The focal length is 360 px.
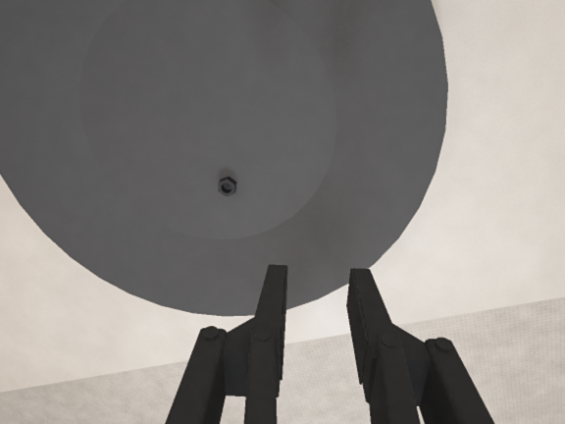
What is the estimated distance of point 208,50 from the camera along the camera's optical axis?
177 millimetres

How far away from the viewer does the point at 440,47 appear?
0.158 meters

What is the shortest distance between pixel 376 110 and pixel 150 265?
0.166 meters

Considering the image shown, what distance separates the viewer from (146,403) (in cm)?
140.3

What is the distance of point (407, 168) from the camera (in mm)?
187

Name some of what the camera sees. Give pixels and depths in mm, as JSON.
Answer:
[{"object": "nut", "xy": [226, 190], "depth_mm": 210}, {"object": "plate", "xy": [208, 95], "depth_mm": 188}]

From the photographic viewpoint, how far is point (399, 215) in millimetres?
198

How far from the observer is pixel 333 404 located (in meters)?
1.316

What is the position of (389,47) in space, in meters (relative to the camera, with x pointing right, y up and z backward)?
(0.050, 0.076, -0.162)

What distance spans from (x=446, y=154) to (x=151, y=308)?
8.74 inches

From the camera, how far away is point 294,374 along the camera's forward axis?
1262 millimetres

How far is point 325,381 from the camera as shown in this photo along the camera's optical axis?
1.265 m

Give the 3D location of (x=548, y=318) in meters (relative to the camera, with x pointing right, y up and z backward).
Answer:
(0.782, -0.310, -1.066)

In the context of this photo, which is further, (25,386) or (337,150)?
(25,386)

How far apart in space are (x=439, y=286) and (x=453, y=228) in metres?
0.043

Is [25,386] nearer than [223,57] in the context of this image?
No

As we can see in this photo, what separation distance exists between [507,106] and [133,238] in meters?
0.225
